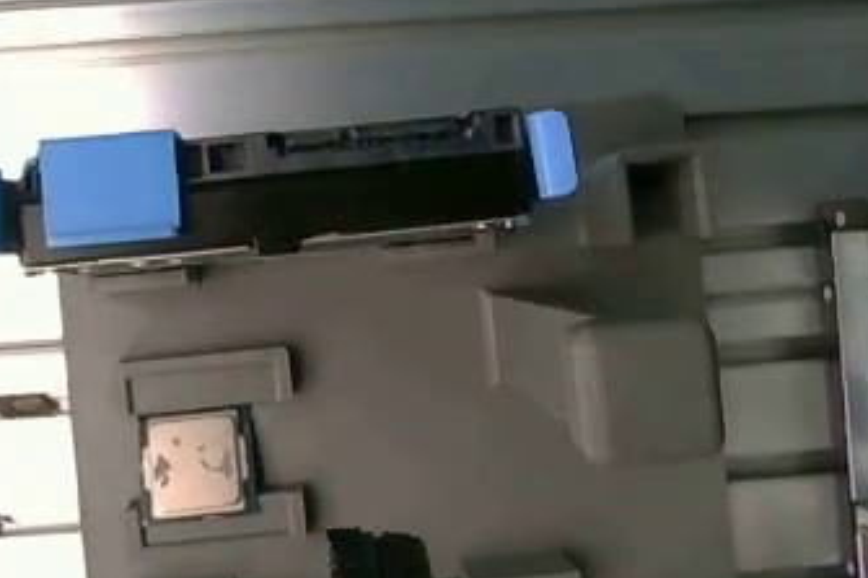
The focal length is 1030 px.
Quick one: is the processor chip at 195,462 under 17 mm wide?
no

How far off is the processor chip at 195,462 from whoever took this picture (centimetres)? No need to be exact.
34 cm

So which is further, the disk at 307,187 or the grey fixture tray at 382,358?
the grey fixture tray

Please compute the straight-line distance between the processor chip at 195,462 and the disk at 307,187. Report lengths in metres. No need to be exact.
0.17 m

